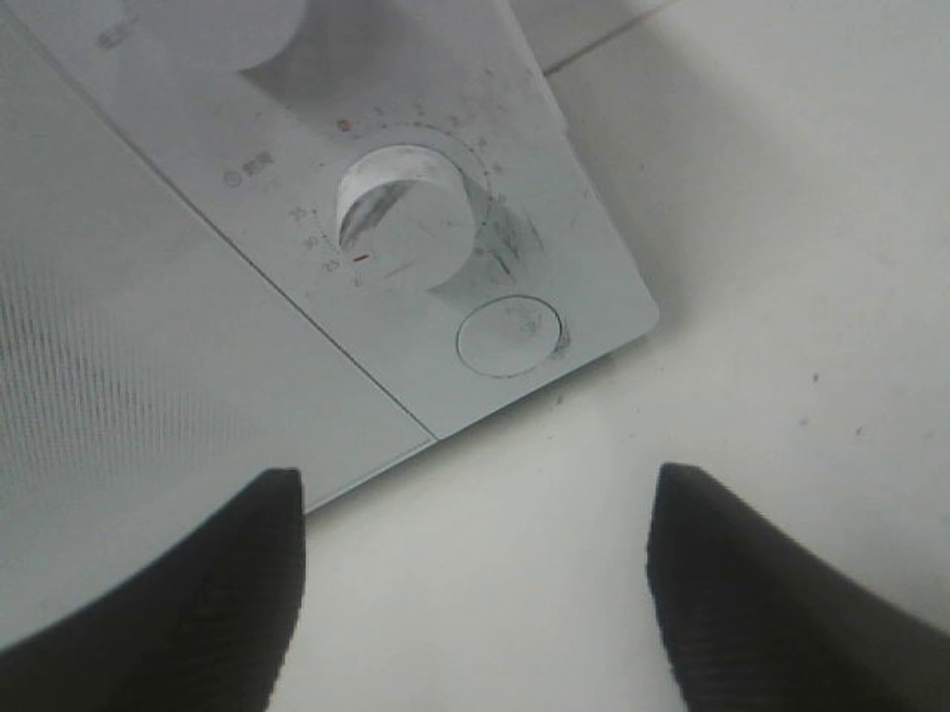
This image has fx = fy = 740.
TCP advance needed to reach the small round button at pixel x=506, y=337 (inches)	5.0
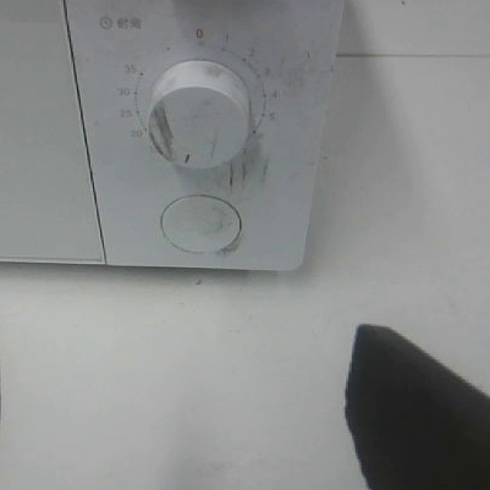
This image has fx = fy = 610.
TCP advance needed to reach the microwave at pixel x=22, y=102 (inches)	5.4
